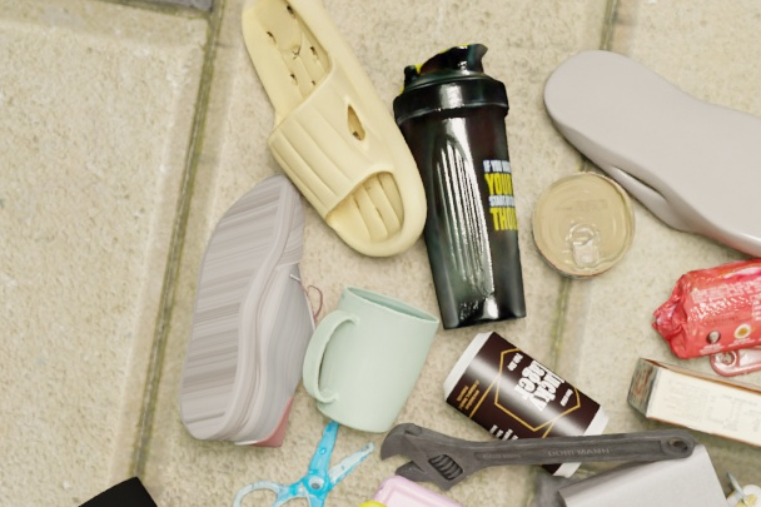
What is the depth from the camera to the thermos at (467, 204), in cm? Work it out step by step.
Opposite edges: (438, 52), (500, 321)
True size parallel to the image plane ≈ 22.7 cm
Size in the image = sqrt((500 - 438)^2 + (321 - 52)^2) = 276 px
Focal length ≈ 1150 px
Depth = focal length * true size / size in the image = 1150 * 22.7 / 276 = 94.6 cm
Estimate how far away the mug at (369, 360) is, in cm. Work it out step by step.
Opposite edges: (391, 298), (337, 423)
True size parallel to the image plane ≈ 11.1 cm
Size in the image = sqrt((391 - 337)^2 + (423 - 298)^2) = 136 px
Depth = focal length * true size / size in the image = 1150 * 11.1 / 136 = 93.9 cm
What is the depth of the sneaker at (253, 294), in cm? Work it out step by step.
Opposite edges: (279, 175), (231, 443)
True size parallel to the image plane ≈ 22.5 cm
Size in the image = sqrt((279 - 231)^2 + (443 - 175)^2) = 272 px
Depth = focal length * true size / size in the image = 1150 * 22.5 / 272 = 95.1 cm
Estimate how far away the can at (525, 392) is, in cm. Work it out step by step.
Opposite edges: (471, 340), (600, 434)
True size parallel to the image plane ≈ 13.2 cm
Size in the image = sqrt((600 - 471)^2 + (434 - 340)^2) = 160 px
Depth = focal length * true size / size in the image = 1150 * 13.2 / 160 = 94.9 cm
